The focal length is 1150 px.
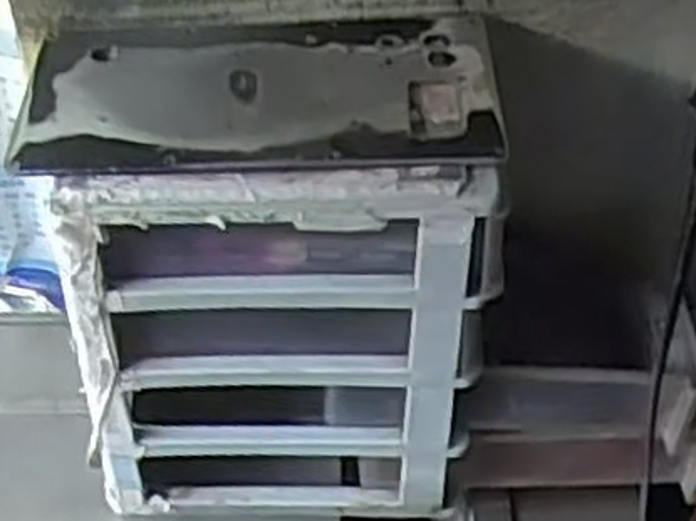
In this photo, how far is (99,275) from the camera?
552mm

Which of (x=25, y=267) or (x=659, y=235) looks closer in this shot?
(x=659, y=235)

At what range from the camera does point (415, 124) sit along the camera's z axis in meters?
0.57

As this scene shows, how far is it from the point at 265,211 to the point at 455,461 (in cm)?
21.9

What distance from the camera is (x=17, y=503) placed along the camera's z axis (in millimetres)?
704

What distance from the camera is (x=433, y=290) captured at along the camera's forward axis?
1.866ft

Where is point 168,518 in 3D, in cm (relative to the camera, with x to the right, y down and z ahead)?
(-10.8, 15.5, 68.9)

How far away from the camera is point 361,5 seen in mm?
621

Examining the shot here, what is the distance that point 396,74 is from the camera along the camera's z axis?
0.59 metres

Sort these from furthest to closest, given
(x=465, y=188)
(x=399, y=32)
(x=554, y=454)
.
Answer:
(x=554, y=454), (x=399, y=32), (x=465, y=188)

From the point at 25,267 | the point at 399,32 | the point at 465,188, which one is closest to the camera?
the point at 465,188

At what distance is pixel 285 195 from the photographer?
535 mm

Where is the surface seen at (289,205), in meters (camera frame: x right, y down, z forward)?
(-0.027, -0.026, 0.531)

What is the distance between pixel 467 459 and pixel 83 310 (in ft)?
0.81

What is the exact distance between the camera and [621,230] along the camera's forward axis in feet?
2.36

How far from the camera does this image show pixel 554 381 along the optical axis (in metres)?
0.64

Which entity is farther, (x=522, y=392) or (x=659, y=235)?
(x=659, y=235)

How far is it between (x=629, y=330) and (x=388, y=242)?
0.23m

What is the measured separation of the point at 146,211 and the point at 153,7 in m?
0.15

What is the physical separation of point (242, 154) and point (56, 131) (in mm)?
95

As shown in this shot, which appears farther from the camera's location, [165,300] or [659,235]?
[659,235]

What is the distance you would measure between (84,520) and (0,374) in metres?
0.13

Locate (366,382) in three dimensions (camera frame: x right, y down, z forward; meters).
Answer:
(0.009, 0.065, 0.616)
